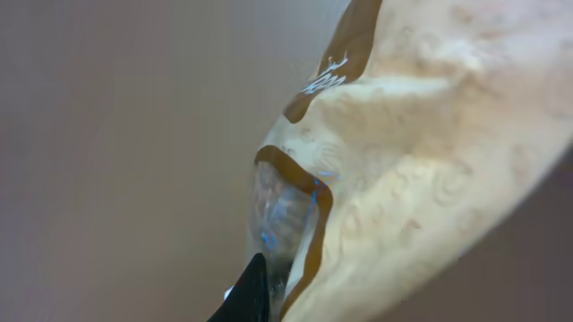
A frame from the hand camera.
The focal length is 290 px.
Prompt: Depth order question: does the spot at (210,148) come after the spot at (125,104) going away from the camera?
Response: yes

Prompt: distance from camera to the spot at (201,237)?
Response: Around 354 mm.

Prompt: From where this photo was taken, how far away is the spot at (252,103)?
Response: Estimated at 326 mm.

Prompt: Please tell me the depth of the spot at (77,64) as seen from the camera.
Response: It's 214 mm away.

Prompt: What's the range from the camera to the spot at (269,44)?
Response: That's 313 mm.

